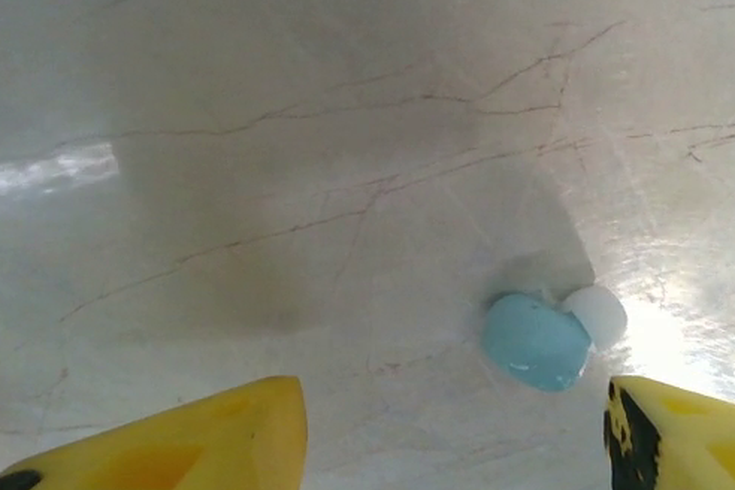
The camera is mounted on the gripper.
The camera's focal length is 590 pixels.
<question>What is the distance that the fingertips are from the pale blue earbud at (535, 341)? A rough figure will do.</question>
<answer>2 cm</answer>
